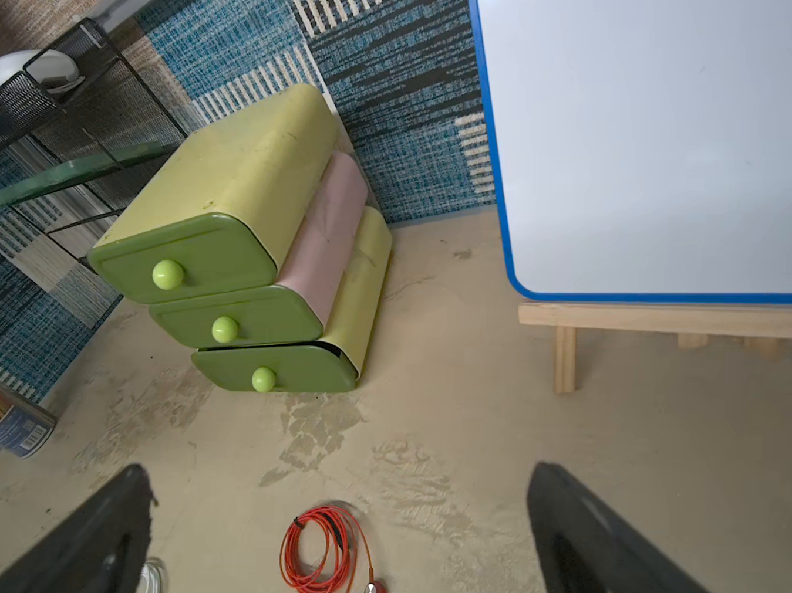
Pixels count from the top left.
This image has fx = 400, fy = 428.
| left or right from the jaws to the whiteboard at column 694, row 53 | Right |
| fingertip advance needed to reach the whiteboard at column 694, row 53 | 16 cm |
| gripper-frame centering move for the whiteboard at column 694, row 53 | 17 cm right / 9 cm up |
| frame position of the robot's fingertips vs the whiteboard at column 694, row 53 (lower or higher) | Lower |
